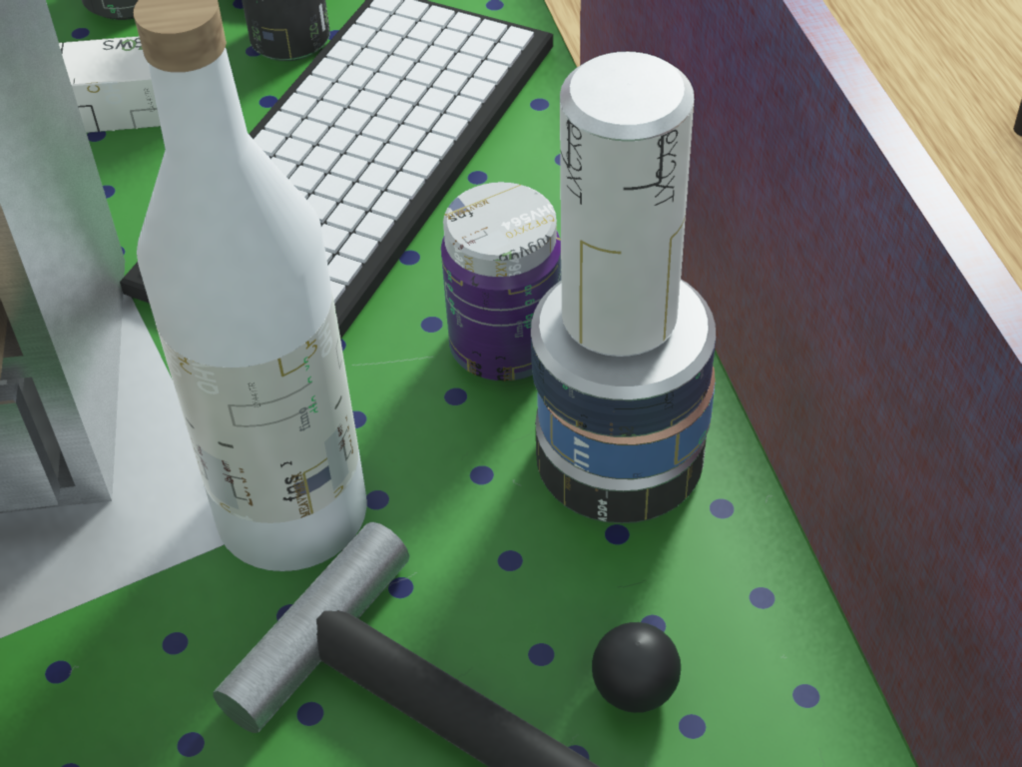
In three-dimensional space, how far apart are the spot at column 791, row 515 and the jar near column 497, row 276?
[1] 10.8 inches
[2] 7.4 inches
[2] 7.4 inches

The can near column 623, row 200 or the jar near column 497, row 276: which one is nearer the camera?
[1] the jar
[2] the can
[2] the can

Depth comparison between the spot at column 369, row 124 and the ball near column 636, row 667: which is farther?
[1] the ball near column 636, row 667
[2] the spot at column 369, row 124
[2] the spot at column 369, row 124

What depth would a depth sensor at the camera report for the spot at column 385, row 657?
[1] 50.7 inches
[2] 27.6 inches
[2] 27.6 inches

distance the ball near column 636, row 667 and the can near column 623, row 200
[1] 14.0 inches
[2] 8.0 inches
[2] 8.0 inches

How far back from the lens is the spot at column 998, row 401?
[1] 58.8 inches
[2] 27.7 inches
[2] 27.7 inches

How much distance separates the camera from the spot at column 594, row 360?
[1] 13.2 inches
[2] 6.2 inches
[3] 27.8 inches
[3] 27.8 inches

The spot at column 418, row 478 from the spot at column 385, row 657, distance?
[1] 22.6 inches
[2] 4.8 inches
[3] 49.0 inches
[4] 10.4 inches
[2] 4.8 inches

